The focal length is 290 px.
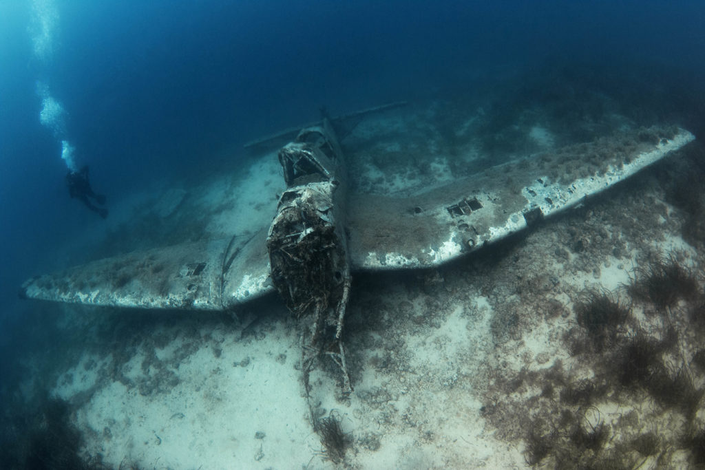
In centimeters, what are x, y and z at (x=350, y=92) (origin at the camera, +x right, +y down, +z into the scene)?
(-20, -1199, 2456)

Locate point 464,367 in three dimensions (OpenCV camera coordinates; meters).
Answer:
(2.41, 2.86, 6.29)

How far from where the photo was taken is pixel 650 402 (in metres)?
5.43

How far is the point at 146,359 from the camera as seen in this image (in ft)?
27.8

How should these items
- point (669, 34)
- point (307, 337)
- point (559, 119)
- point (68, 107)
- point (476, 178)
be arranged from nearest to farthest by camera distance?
point (307, 337) → point (476, 178) → point (559, 119) → point (669, 34) → point (68, 107)

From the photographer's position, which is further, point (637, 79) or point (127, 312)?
point (637, 79)

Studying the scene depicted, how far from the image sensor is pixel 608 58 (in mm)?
19688

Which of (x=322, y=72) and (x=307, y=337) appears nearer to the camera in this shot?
(x=307, y=337)

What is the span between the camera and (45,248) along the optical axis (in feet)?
62.2

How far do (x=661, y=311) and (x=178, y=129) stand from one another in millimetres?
32712

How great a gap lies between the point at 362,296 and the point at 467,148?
29.4ft

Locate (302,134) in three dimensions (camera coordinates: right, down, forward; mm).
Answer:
(-1738, -3500, 10164)

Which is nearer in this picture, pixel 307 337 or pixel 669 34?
pixel 307 337

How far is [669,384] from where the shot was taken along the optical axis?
5.42m

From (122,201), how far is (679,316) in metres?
25.5

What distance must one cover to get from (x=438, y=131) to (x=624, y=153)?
7.87m

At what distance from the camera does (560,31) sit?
27.7m

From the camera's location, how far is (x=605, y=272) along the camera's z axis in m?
7.22

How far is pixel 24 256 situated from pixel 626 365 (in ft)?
101

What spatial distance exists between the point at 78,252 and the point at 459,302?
1984 cm

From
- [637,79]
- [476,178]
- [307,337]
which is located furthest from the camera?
[637,79]

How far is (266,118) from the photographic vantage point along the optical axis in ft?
79.2

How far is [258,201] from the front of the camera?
1277 cm
